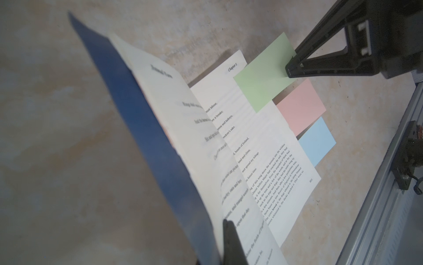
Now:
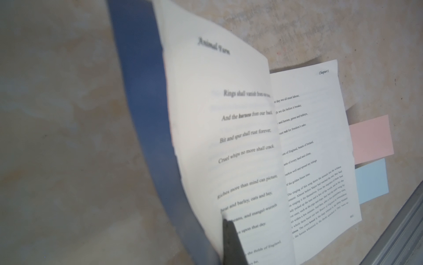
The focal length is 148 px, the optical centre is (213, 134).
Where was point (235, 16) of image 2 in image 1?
[176, 50]
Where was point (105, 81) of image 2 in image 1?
[40, 137]
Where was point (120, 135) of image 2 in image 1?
[64, 189]
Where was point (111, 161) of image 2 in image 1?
[56, 219]
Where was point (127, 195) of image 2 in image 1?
[80, 251]
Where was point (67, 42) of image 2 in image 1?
out of view
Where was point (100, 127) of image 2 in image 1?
[39, 186]
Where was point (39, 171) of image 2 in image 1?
out of view
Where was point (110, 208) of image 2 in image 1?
out of view
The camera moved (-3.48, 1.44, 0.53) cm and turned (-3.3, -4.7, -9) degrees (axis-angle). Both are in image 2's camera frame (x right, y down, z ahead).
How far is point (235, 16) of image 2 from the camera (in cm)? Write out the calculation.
In image 1: (176, 50)
Lens distortion: small, but non-square pixels can throw off triangulation
Depth by eye ≈ 15.1 cm
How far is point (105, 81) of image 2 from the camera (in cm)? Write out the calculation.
In image 1: (40, 137)
Lens distortion: small
Corrected for the turn = (40, 137) rotated by (3.3, 4.7, 9) degrees = (68, 105)
Parallax in x = 68 − 105 = -37 px
Pixels from centre = 68 − 213 = -145 px
Depth = (focal length × move right − pixels from centre × move ahead) ÷ parallax = (148 × (-3.48) − (-145) × 0.53) ÷ (-37) = (-515.04 − (-76.85)) ÷ (-37) = -438.19 ÷ (-37) = 11.8 cm
